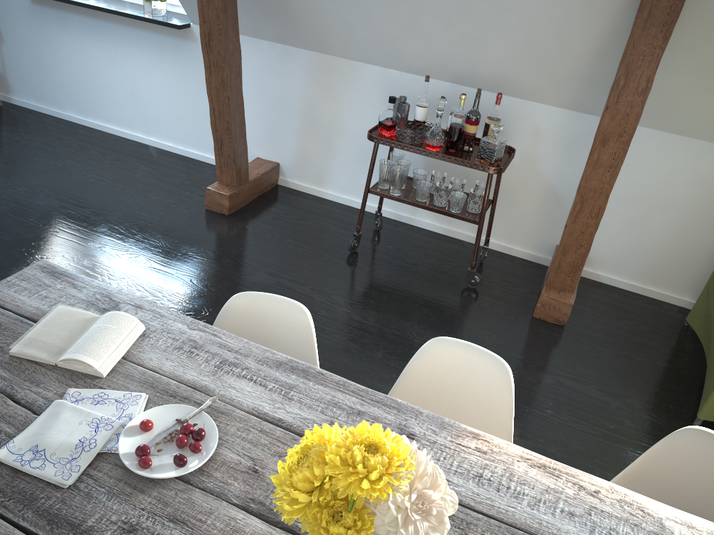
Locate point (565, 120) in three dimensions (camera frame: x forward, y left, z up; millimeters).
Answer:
(3409, -1148, 813)

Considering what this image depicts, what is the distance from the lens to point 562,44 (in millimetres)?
2951

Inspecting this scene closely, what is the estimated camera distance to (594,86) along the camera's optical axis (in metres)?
3.13

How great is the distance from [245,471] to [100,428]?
331 millimetres

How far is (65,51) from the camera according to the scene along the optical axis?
4627 mm

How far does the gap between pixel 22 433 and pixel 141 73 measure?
3.68 m

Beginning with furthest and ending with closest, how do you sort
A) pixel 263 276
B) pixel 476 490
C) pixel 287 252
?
pixel 287 252
pixel 263 276
pixel 476 490

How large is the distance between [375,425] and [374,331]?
2.07 meters

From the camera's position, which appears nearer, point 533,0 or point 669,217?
point 533,0

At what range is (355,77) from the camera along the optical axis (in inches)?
149

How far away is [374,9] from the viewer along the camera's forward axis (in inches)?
128

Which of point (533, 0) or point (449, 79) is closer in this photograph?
point (533, 0)

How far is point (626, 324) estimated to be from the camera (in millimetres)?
3372

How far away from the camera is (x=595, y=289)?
3649mm

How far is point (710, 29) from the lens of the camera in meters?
2.55

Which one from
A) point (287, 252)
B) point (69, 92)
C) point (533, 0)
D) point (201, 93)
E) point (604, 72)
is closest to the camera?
point (533, 0)

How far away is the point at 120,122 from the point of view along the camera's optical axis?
472 centimetres

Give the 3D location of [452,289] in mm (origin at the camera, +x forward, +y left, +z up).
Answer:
(3465, -533, -123)

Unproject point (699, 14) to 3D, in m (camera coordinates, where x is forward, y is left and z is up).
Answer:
(2.51, -1.39, 1.03)

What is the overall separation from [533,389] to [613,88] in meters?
1.36

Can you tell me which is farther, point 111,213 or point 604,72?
point 111,213

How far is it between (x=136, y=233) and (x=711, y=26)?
303cm

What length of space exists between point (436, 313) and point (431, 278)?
0.35 m
